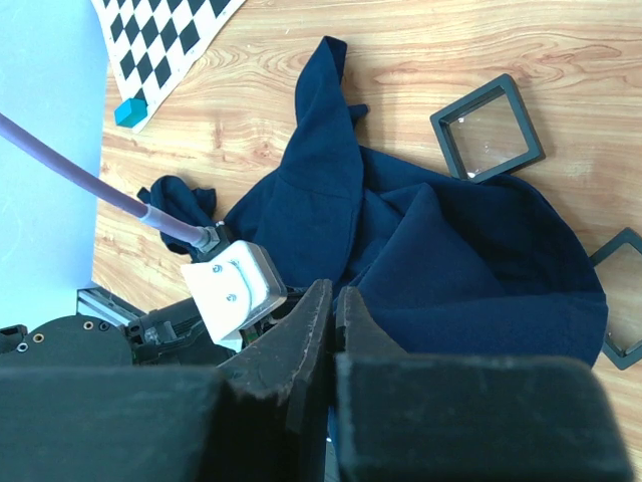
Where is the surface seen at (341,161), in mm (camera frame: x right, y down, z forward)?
(21, -76, 409)

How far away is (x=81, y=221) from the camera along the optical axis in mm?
821

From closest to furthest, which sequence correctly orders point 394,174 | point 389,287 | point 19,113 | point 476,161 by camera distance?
point 389,287
point 476,161
point 394,174
point 19,113

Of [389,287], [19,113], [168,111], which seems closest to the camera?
[389,287]

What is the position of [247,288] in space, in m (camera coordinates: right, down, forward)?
(-0.040, 0.026, 0.242)

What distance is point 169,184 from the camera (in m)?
0.59

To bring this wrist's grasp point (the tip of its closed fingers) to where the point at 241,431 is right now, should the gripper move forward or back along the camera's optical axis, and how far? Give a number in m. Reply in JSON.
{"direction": "back", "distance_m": 0.104}

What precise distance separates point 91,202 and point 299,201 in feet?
1.83

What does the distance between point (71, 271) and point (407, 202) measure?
715 millimetres

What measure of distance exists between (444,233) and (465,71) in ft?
0.51

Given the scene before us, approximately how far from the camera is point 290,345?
0.09m

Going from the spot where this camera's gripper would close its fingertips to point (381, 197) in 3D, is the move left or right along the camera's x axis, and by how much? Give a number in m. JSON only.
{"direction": "right", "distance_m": 0.049}

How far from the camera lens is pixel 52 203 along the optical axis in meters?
0.78

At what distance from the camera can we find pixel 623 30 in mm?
280

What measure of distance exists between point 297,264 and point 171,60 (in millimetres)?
381

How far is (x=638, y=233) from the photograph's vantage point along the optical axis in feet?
0.91

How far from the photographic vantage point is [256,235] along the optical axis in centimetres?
49.1

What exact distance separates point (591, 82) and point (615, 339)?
0.19 metres

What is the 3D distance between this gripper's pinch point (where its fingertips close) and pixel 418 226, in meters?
0.15

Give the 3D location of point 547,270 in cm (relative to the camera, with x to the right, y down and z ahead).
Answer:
(16.3, 2.1, 29.6)

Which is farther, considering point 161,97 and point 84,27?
point 84,27

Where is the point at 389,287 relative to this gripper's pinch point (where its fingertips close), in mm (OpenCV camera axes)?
(31, 7, 74)

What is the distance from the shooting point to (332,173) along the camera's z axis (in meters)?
0.42

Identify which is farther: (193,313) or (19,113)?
(19,113)

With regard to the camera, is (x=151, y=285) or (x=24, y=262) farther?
(x=24, y=262)

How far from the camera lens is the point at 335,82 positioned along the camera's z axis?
404 millimetres

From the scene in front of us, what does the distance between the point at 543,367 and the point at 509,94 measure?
1.104ft
